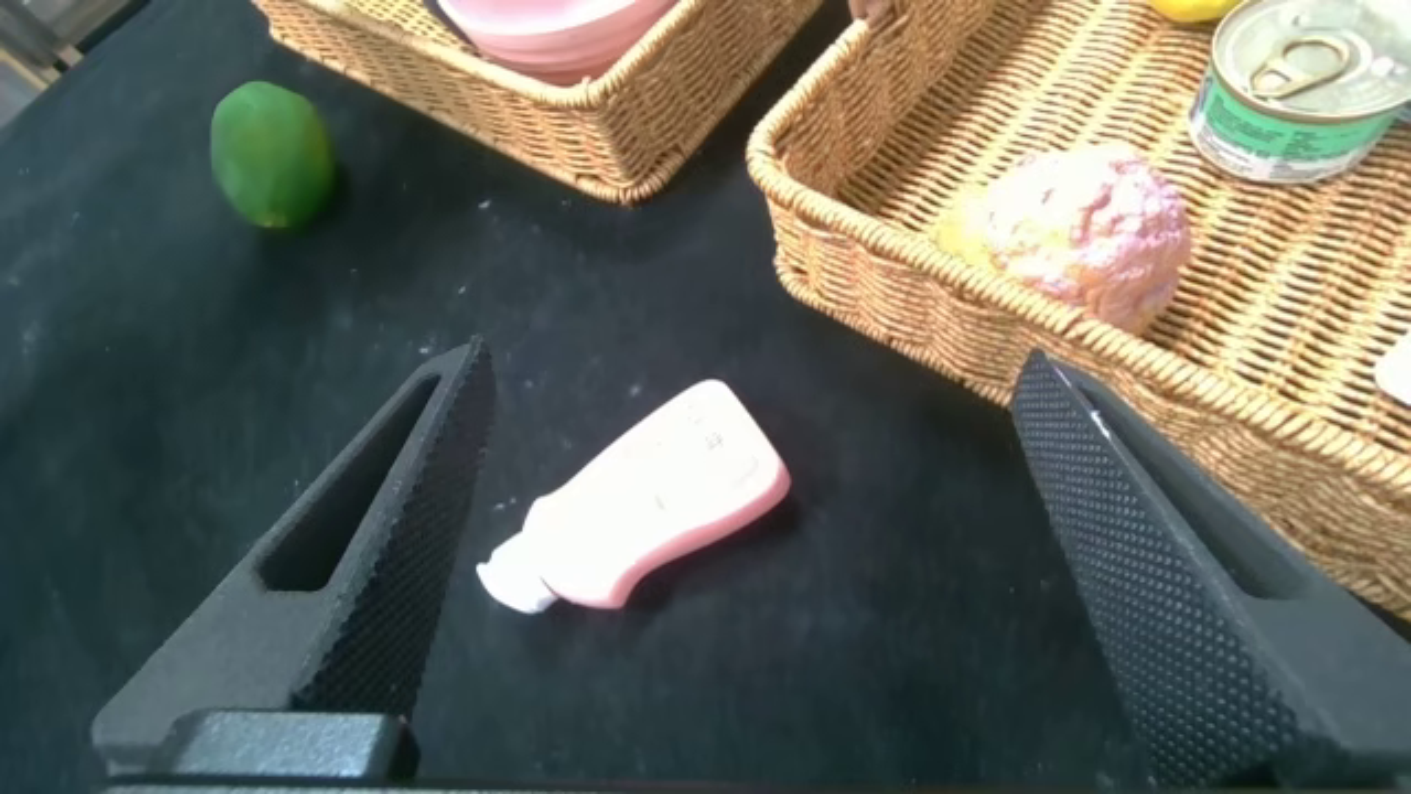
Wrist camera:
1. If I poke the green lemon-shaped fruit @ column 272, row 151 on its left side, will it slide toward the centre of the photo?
Yes
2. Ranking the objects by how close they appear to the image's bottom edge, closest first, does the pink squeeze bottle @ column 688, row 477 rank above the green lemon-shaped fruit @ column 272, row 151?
Yes
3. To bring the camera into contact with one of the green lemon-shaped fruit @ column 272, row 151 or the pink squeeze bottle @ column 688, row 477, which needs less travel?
The pink squeeze bottle
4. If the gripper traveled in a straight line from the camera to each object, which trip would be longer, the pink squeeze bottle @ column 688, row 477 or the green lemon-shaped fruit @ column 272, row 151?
The green lemon-shaped fruit
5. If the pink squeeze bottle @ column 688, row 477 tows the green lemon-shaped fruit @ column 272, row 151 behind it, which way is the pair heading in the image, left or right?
Right
